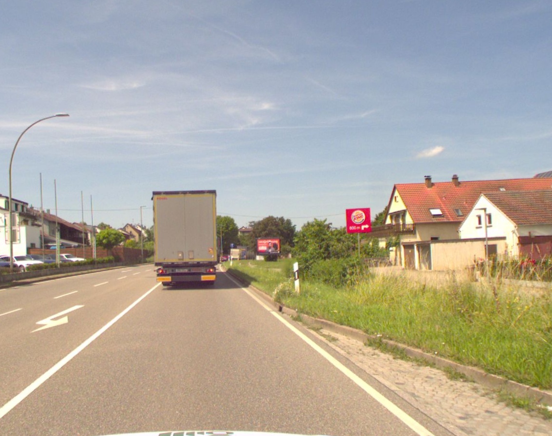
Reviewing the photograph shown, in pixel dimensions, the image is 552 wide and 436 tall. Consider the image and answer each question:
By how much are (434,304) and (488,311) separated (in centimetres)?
88

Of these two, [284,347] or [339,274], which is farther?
[339,274]

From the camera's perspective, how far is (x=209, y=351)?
276 inches

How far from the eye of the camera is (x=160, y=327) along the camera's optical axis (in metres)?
9.21

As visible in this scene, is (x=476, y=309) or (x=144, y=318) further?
(x=144, y=318)

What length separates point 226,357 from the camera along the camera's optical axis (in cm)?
672

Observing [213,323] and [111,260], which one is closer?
[213,323]

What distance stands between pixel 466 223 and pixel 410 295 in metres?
41.1

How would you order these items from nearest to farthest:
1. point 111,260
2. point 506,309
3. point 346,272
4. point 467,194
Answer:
point 506,309
point 346,272
point 111,260
point 467,194

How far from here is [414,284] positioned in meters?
10.7

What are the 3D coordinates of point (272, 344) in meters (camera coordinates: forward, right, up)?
(7.84, -0.13, -2.08)

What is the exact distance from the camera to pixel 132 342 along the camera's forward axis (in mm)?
7575

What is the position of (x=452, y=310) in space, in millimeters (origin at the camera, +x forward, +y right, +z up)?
(8612, 2883, -1587)

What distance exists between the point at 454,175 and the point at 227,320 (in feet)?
178

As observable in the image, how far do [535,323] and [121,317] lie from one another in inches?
318

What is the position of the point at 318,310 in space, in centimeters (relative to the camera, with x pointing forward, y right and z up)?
(1014, 79, -194)

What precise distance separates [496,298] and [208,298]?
9.21m

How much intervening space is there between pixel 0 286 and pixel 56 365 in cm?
1691

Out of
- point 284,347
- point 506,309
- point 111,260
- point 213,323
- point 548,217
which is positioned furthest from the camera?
point 111,260

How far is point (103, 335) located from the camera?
803 cm

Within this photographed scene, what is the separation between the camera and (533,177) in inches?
2415

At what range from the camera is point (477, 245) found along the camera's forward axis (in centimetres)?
4154

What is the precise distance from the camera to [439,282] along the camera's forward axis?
1013 centimetres
